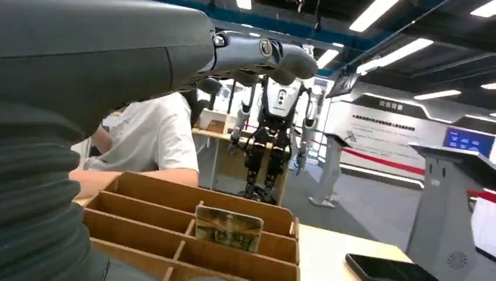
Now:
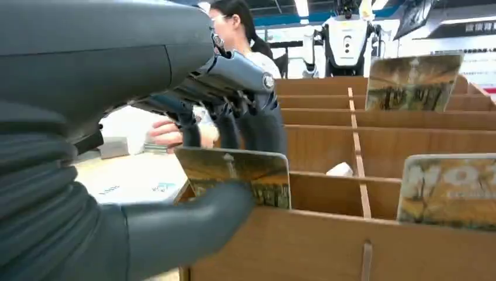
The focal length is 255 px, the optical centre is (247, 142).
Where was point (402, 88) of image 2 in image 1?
[222, 230]
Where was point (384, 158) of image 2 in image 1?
out of view
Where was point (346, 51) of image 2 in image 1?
[279, 103]
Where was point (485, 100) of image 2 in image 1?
[292, 244]
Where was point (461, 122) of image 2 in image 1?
[264, 266]
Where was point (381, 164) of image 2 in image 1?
out of view
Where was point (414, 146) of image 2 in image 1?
out of view
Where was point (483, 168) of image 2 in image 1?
out of view
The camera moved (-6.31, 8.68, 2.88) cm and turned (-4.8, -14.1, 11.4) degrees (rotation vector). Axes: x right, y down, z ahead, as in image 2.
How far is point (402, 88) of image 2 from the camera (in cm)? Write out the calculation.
In image 1: (222, 230)
Lens distortion: small
With the camera's turn undone = (222, 230) rotated by (4.8, 14.1, -11.4) degrees = (300, 205)
Parallax in y = 205 - 88 = 117 px
Pixels from centre = 205 - 142 = 63 px
Depth = (focal length × move down - pixels from centre × move ahead) / parallax = (255 × 8.68 - 63 × 2.88) / 117 = (2213.4 - 181.44) / 117 = 2031.96 / 117 = 17.4 cm
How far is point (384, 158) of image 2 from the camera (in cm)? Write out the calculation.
In image 1: out of view, so can't triangulate
Depth by eye ≈ 16.8 cm
